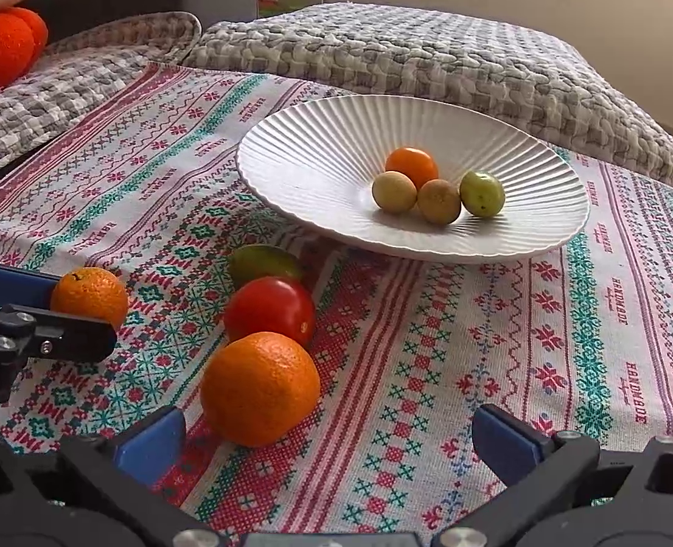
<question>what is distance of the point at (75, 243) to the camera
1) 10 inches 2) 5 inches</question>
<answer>1</answer>
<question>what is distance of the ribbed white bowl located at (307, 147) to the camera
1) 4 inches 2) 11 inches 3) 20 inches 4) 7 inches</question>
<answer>2</answer>
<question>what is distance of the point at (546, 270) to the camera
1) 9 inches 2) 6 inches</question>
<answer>1</answer>
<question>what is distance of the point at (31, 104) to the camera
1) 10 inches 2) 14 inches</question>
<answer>2</answer>
